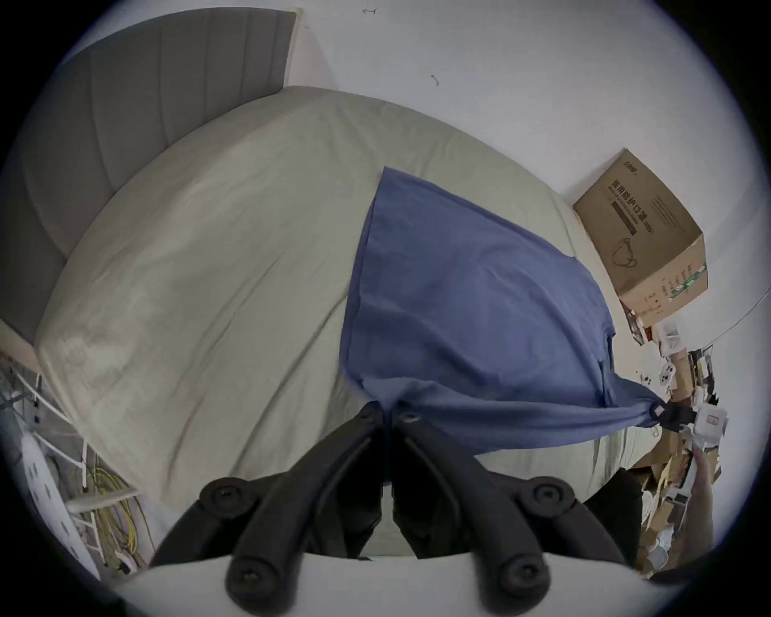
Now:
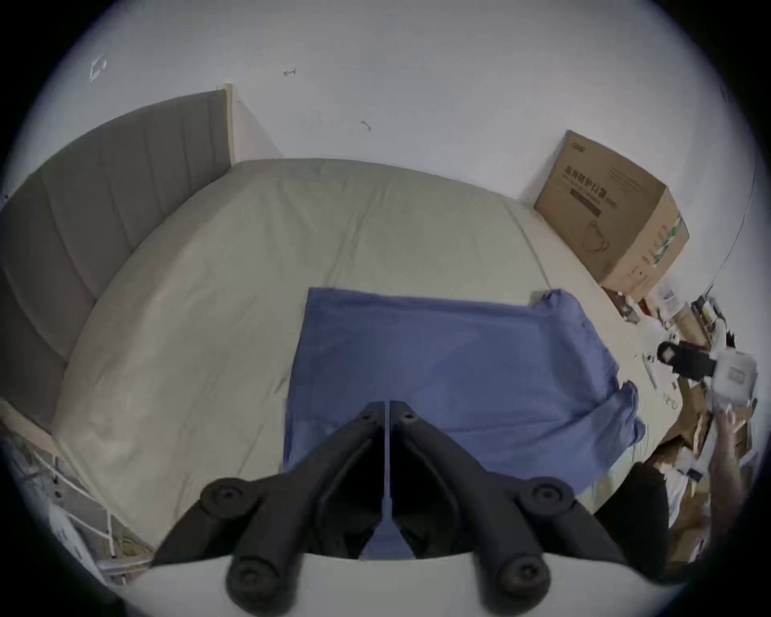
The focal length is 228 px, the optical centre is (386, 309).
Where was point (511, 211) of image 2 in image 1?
[554, 200]
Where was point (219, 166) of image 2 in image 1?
[272, 84]
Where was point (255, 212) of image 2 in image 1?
[316, 128]
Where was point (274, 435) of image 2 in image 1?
[330, 350]
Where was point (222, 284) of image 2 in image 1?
[278, 182]
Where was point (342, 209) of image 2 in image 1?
[407, 148]
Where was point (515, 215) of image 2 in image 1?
[557, 205]
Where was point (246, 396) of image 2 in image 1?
[299, 300]
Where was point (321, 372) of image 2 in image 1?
[389, 290]
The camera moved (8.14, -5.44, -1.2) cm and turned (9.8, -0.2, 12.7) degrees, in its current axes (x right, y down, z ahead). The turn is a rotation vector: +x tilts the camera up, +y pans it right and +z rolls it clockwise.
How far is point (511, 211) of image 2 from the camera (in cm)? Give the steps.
In image 1: (554, 200)
Lens distortion: too large to triangulate
Depth by eye ≈ 80.3 cm
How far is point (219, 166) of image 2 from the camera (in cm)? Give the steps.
In image 1: (272, 84)
Lens distortion: too large to triangulate
Depth by eye ≈ 62.5 cm
